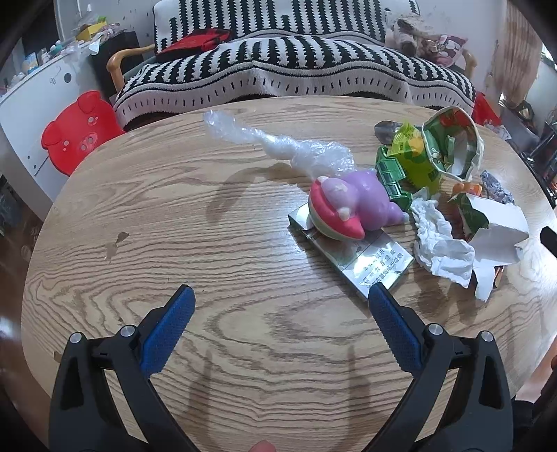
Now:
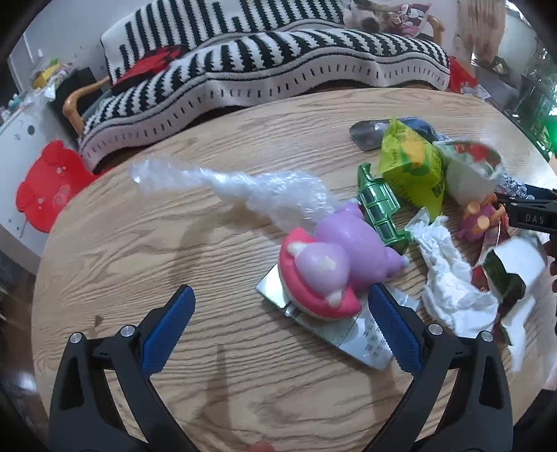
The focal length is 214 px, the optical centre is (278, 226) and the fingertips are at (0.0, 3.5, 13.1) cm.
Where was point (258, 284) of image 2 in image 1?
[290, 213]
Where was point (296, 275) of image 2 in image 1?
[321, 195]
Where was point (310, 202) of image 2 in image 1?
[341, 164]
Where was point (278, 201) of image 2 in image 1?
[316, 160]
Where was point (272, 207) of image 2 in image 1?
[311, 164]
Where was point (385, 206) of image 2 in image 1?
[395, 174]
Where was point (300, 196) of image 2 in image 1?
[334, 159]
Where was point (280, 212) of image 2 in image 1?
[316, 169]
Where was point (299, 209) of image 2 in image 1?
[332, 167]
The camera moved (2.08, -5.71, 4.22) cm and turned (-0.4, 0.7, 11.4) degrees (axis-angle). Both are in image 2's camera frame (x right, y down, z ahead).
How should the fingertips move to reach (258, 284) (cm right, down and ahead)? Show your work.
Match in image 1: (290, 213)
Lens distortion: small
Without the rotation = (290, 213) rotated by (0.4, -0.7, -11.4) degrees = (284, 210)
Disparity in y = 210 - 284 = -74 px
Pixels from centre = 210 - 226 = -16 px
Depth = (focal length * move down - pixels from centre * move ahead) / disparity = (214 * (-5.71) - (-16) * 4.22) / (-74) = (-1221.94 - (-67.52)) / (-74) = -1154.42 / (-74) = 15.6 cm
Right of the camera = (x - centre x) * depth / focal length = (258 - 278) * 15.6 / 214 = -1.5 cm
Down from the camera = (y - centre y) * depth / focal length = (284 - 226) * 15.6 / 214 = 4.2 cm
From the fingertips = (right, down, depth) - fingertips = (-1.5, 4.2, 15.6) - (0.0, 3.5, 13.1) = (-1.5, 0.7, 2.5) cm
Between the fingers? no
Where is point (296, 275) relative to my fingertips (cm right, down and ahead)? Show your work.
Match in image 1: (321, 195)
Lens distortion: small
Without the rotation = (321, 195) rotated by (0.4, -0.7, -11.4) degrees = (311, 186)
Disparity in y = 186 - 275 = -89 px
Pixels from centre = 186 - 226 = -40 px
Depth = (focal length * move down - pixels from centre * move ahead) / disparity = (214 * (-5.71) - (-40) * 4.22) / (-89) = (-1221.94 - (-168.8)) / (-89) = -1053.14 / (-89) = 11.8 cm
Right of the camera = (x - centre x) * depth / focal length = (296 - 278) * 11.8 / 214 = 1.0 cm
Down from the camera = (y - centre y) * depth / focal length = (275 - 226) * 11.8 / 214 = 2.7 cm
From the fingertips = (right, down, depth) - fingertips = (1.0, 2.7, 11.8) - (0.0, 3.5, 13.1) = (1.0, -0.8, -1.3) cm
Between the fingers? maybe
